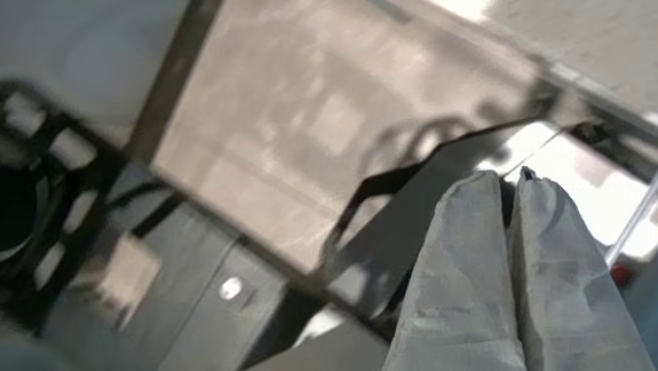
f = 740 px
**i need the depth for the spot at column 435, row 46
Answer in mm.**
It's 1279 mm away.

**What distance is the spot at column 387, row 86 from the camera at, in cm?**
Roughly 131.7 cm from the viewpoint.

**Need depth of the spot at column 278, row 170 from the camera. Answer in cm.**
Approximately 140.2 cm.

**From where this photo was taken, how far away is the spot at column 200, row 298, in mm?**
I'd estimate 509 mm.

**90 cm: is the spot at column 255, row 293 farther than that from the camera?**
no

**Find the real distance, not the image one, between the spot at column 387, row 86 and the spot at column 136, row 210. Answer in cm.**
Somewhere around 84.7 cm.

